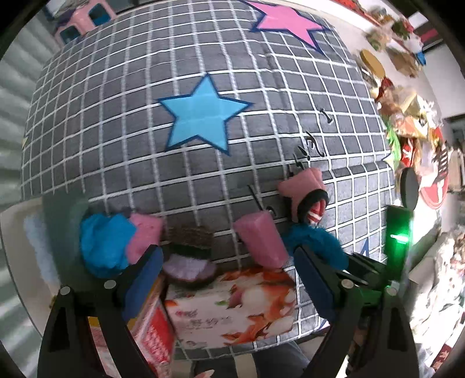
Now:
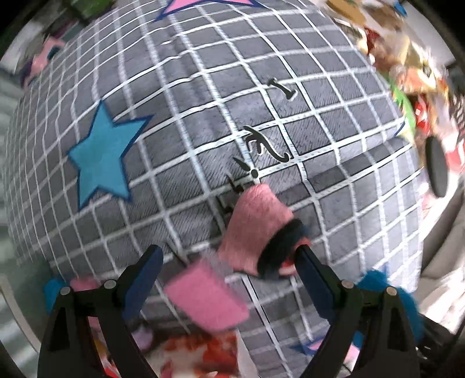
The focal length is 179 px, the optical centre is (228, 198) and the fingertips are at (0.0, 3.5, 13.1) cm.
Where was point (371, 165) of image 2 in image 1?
[365, 172]
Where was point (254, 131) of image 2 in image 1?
[310, 135]
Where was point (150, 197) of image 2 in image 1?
[244, 154]
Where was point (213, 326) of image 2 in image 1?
[264, 261]
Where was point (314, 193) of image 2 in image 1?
[334, 177]
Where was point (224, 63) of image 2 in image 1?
[298, 89]
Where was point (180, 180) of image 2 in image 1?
[267, 149]
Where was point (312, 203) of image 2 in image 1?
[333, 182]
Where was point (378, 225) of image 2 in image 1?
[365, 210]
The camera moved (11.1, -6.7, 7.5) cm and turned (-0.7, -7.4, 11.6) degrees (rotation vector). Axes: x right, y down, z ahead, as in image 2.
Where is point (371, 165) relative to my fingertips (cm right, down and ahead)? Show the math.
Same point in image 1: (365, 172)
Lens distortion: too large to triangulate
Estimated depth ≈ 14.4 cm
Right of the camera ≈ 15.4 cm
Down from the camera ≈ -3.5 cm
From the fingertips = (right, down, depth) − fingertips = (15.4, -3.5, 14.4) − (0.0, 3.5, 13.1) = (15.4, -7.0, 1.3) cm
If I closed now, would that point be between the fingertips? no
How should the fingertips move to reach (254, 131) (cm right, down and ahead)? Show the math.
Same point in image 1: (310, 135)
Lens distortion: too large to triangulate
Estimated depth ≈ 14.8 cm
Right of the camera ≈ 2.3 cm
Down from the camera ≈ -5.8 cm
From the fingertips = (right, down, depth) − fingertips = (2.3, -5.8, 14.8) − (0.0, 3.5, 13.1) = (2.3, -9.3, 1.7) cm
If I closed now, would that point be between the fingertips? no
